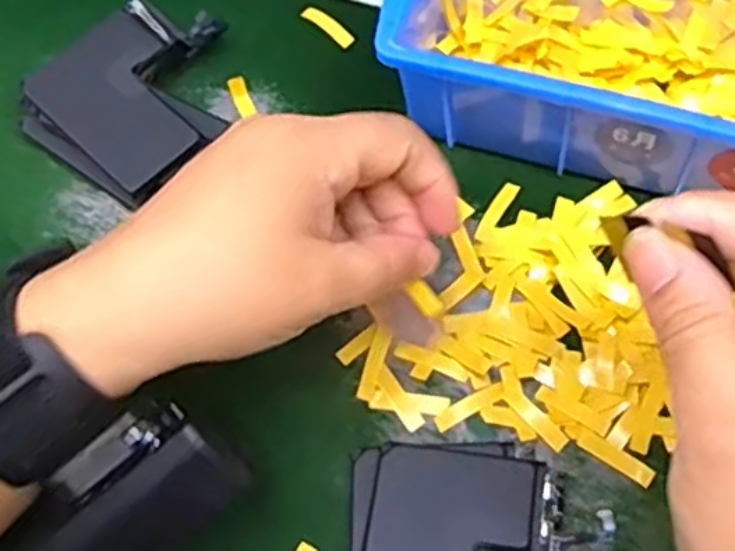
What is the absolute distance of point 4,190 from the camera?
1.224 feet

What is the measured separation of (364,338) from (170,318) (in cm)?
9.7

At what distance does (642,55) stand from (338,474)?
0.20 metres

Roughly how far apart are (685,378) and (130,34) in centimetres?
28.3

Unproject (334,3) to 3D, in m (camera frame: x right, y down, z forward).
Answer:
(-0.014, -0.126, 0.391)

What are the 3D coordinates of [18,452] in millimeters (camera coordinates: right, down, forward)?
(-94, 48, 241)

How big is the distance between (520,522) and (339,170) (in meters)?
0.13

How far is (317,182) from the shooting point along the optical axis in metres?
0.25

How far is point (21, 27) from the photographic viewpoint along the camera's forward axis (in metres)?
0.41

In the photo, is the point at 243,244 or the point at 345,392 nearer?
the point at 243,244

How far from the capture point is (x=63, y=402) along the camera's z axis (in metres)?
0.24

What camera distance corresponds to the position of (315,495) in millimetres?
302

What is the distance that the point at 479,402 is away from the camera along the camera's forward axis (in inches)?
12.02

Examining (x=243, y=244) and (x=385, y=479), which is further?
(x=385, y=479)

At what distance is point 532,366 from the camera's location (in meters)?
0.31

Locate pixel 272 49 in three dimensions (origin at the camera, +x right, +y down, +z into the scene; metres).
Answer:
(-0.042, -0.103, 0.388)

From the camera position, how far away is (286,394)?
318 millimetres

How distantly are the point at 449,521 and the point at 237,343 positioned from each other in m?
0.10

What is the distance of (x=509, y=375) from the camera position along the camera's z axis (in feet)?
1.01

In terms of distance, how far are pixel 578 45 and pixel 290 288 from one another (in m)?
0.17
